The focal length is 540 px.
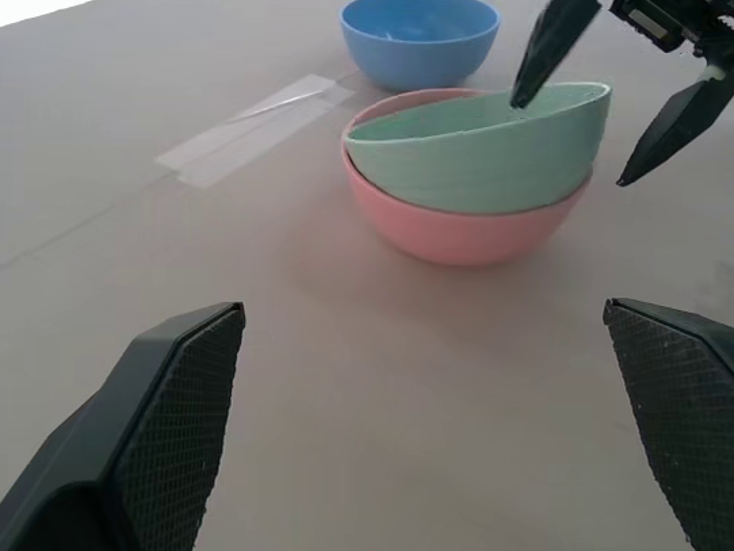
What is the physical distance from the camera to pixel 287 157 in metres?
0.387

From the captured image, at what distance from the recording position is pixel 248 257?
1.008 ft

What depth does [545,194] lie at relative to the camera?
245 millimetres

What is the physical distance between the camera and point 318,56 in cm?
51.5

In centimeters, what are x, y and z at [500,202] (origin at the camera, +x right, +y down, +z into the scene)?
(6.1, -3.3, 24.3)

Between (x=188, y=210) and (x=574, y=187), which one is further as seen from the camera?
(x=188, y=210)

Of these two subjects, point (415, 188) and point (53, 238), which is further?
point (53, 238)

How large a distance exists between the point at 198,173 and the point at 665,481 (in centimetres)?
34.6

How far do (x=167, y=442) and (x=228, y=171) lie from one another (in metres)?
0.327

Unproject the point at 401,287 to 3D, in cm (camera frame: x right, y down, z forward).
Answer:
(1.8, 0.7, 28.6)

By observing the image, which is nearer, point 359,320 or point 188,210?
point 359,320

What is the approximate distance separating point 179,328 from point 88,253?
267 mm

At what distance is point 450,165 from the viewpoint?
234mm

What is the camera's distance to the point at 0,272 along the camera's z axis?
301 millimetres

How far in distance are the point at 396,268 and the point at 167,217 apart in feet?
0.490

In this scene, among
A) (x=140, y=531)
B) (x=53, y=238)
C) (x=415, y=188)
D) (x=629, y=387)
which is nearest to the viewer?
(x=140, y=531)

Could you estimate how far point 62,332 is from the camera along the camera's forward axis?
26.8cm

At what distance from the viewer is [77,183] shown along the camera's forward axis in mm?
366

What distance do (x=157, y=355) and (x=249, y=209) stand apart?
277 mm

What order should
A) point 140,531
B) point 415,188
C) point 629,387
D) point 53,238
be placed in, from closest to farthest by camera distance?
point 140,531 → point 629,387 → point 415,188 → point 53,238

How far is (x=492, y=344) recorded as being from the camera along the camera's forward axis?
0.841ft

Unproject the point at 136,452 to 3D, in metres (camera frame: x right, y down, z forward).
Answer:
(-0.026, 0.020, 0.062)
